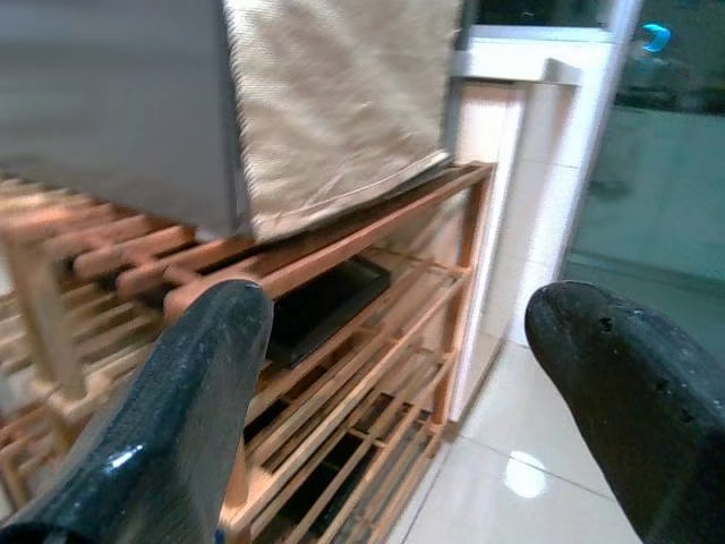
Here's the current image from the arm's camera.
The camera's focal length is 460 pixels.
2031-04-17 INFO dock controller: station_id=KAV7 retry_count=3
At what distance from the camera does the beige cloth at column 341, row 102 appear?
34.1 cm.
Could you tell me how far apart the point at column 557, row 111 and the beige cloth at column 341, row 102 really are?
81.9 cm.
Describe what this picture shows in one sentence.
Two dark gripper fingers reach toward a slatted wooden rack with a beige fabric-sided item on top, beside a shiny tiled floor and a glass panel.
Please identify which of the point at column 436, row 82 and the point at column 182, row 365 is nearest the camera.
The point at column 182, row 365.
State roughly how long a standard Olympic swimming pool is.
50 metres
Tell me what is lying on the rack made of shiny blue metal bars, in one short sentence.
The rack is made of brown wooden slats, not blue metal bars, and a flat black object lies on it.
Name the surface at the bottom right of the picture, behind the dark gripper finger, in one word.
Floor
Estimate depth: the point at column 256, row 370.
9.8 cm.
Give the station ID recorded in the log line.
KAV7
